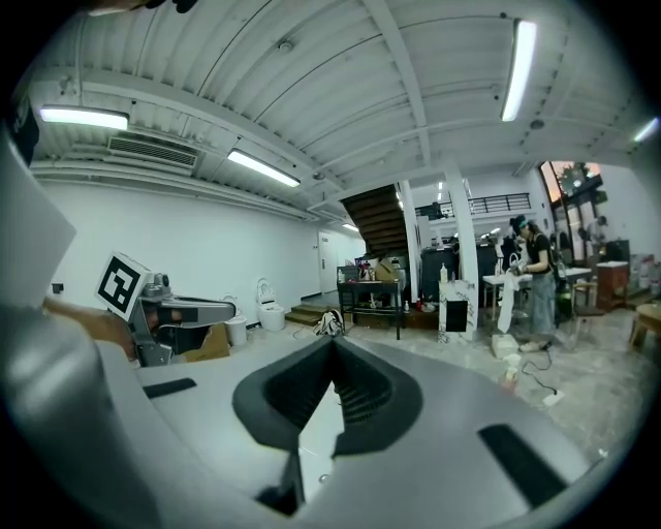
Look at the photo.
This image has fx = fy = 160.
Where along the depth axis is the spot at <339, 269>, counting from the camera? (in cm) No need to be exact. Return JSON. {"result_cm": 327}
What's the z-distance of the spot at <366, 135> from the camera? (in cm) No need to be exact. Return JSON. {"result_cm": 173}
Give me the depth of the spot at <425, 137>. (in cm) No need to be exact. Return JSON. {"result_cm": 152}
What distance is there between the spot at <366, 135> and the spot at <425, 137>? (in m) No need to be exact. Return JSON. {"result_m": 0.78}
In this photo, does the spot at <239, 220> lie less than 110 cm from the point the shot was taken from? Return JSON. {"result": false}
